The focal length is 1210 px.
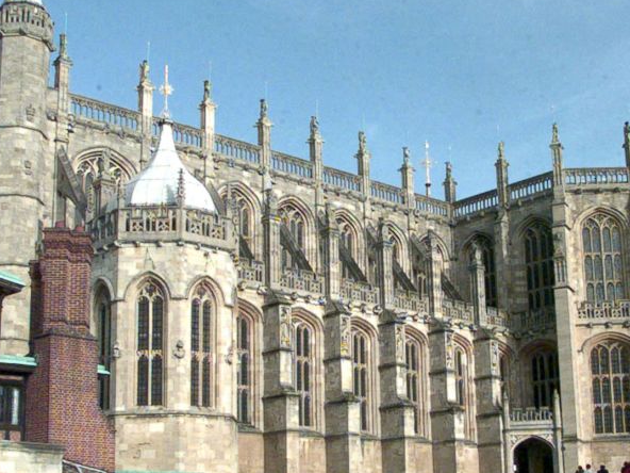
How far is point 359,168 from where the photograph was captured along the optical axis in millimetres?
59959

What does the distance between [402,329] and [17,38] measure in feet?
67.5

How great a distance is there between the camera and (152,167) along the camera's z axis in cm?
4336

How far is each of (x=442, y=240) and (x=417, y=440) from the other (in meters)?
13.3

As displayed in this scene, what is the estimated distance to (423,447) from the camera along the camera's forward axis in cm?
5434

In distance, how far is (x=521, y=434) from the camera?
55797mm

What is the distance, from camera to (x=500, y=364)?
59.6 metres

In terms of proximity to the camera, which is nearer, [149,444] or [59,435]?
[59,435]

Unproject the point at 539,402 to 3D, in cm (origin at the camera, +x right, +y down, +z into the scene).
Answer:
(1098, 812, 5883)

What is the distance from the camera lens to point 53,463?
2698 centimetres

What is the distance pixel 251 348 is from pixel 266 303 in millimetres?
1885

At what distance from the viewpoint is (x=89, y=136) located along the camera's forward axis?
4811 centimetres

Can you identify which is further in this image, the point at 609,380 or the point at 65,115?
the point at 609,380

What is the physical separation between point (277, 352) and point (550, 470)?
18.3 m

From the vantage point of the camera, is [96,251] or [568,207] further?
[568,207]

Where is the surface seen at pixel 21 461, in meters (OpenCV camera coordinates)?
(-6.34, 4.88, 26.54)

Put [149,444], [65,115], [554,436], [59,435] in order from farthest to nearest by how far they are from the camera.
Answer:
[554,436] → [65,115] → [149,444] → [59,435]

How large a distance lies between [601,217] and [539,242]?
342cm

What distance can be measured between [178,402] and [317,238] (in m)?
18.2

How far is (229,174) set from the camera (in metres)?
52.9

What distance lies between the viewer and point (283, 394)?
45.9 m

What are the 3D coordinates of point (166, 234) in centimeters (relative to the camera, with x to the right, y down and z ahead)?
(-498, -5, 4089)

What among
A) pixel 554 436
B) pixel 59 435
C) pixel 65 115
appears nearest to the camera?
pixel 59 435
